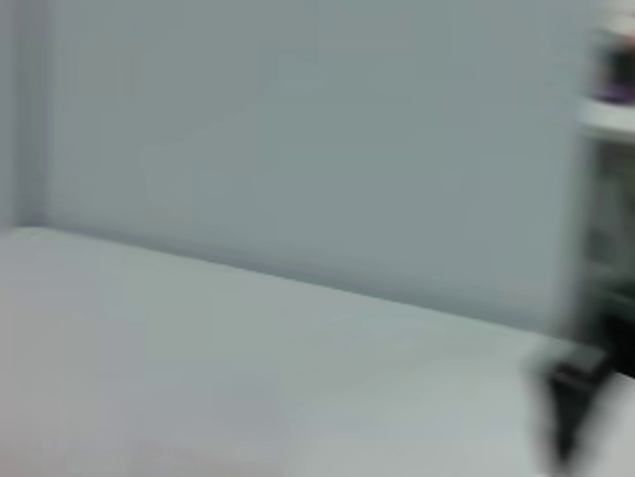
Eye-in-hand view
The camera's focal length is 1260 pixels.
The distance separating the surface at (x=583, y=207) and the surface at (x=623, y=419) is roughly 15 cm.
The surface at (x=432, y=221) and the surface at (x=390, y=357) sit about 12 cm from each other.
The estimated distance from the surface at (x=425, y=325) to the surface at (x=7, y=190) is 32 cm.
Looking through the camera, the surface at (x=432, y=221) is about 89 cm away.
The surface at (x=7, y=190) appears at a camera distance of 93 cm.
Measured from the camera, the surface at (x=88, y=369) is 74 cm away.
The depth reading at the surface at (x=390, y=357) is 81 cm.
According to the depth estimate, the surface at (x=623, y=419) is 77 cm from the camera.
